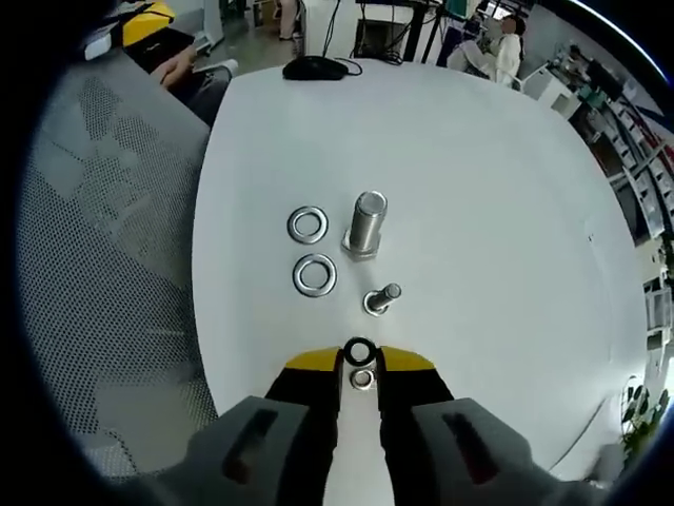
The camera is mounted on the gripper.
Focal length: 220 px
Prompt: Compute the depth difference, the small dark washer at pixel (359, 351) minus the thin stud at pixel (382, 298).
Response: That's about 2.9 centimeters.

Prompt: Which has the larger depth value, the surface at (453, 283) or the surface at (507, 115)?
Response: Probably the surface at (507, 115).

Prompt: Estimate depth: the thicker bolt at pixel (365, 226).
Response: It's roughly 13.9 centimeters from the lens.

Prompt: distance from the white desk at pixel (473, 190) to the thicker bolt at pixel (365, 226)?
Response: Approximately 16.9 centimeters.

